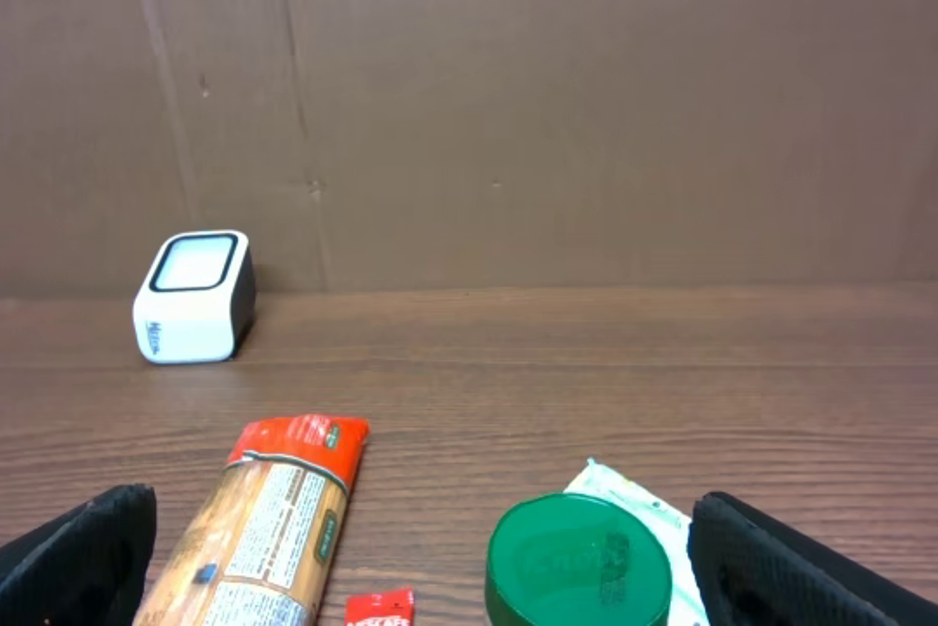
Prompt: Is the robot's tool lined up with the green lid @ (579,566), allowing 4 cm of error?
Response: No

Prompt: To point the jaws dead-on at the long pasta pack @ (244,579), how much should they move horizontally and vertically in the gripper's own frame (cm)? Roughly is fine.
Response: Left by 8 cm; down by 15 cm

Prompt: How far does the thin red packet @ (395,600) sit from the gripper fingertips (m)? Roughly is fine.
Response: 0.21 m

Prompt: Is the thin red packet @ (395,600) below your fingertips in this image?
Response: Yes

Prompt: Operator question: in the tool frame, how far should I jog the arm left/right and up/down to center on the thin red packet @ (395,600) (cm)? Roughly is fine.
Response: Left by 1 cm; down by 17 cm

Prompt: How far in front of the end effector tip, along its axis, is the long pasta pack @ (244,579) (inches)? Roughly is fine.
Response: 4 in

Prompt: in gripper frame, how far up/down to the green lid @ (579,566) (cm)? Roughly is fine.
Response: Down by 9 cm

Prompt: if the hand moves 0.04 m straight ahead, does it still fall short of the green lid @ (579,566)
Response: Yes

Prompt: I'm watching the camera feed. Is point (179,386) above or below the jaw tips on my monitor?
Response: Above

